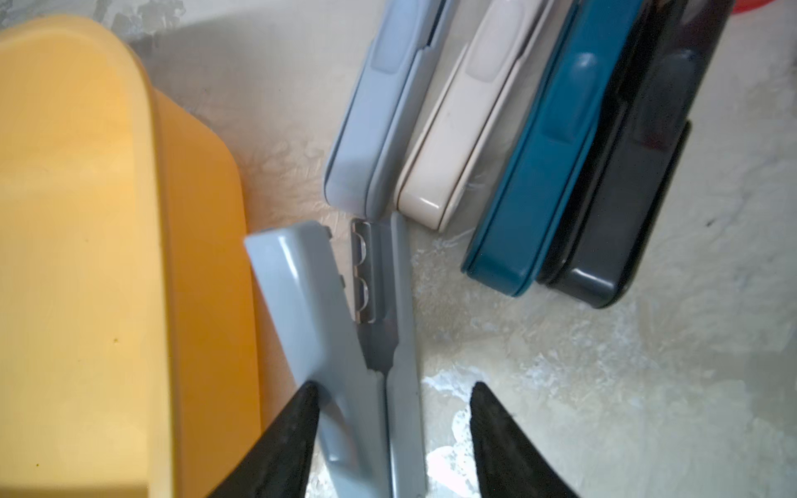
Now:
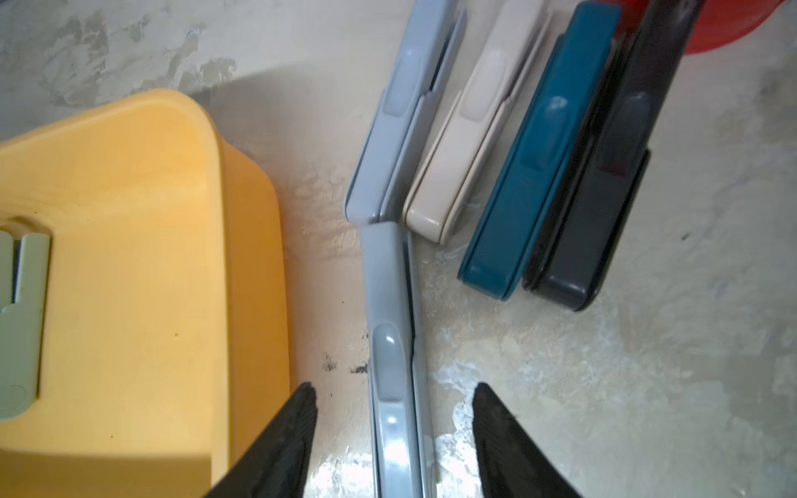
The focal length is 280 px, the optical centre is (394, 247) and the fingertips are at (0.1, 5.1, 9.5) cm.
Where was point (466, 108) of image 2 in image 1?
[475, 66]
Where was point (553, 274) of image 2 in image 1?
[576, 266]
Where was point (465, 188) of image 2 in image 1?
[471, 164]
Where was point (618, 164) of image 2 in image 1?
[657, 137]
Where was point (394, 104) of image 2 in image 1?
[385, 58]
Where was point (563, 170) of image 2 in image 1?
[589, 143]
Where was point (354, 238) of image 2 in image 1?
[336, 223]
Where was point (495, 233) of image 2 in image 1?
[509, 217]
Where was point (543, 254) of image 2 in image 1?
[566, 243]
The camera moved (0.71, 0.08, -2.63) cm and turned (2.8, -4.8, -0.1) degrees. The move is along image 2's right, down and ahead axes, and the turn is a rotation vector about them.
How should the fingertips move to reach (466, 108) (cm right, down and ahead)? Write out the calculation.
In image 1: (475, 66)
Lens distortion: small
Without the rotation = (475, 66) rotated by (-2.8, 4.8, 0.1) degrees = (499, 80)
Parallax in x = 499 - 466 = 33 px
Pixels from centre = 499 - 394 = 105 px
Depth = (focal length × move right - pixels from centre × move ahead) / parallax = (280 × 0.71 - 105 × (-2.63)) / 33 = (198.8 - (-276.15)) / 33 = 474.95 / 33 = 14.4 cm
Right of the camera ≈ 3.7 cm
Down from the camera ≈ -6.6 cm
Offset = (right, down, depth) - fingertips = (3.7, -6.6, 14.4) - (0.1, 5.1, 9.5) = (3.6, -11.7, 4.9) cm
Between the fingers? no
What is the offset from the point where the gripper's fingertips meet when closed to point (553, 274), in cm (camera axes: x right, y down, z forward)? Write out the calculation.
In image 1: (576, 266)
Lens distortion: small
Without the rotation = (576, 266) rotated by (-2.8, 4.8, 0.1) degrees = (612, 282)
Parallax in x = 612 - 553 = 59 px
Pixels from centre = 612 - 394 = 218 px
Depth = (focal length × move right - pixels from centre × move ahead) / parallax = (280 × 0.71 - 218 × (-2.63)) / 59 = (198.8 - (-573.34)) / 59 = 772.14 / 59 = 13.1 cm
Right of the camera = (x - centre x) × depth / focal length = (553 - 394) × 13.1 / 280 = 7.4 cm
Down from the camera = (y - centre y) × depth / focal length = (274 - 247) × 13.1 / 280 = 1.3 cm
Offset = (right, down, depth) - fingertips = (7.4, 1.3, 13.1) - (0.1, 5.1, 9.5) = (7.3, -3.8, 3.6) cm
Between the fingers? no
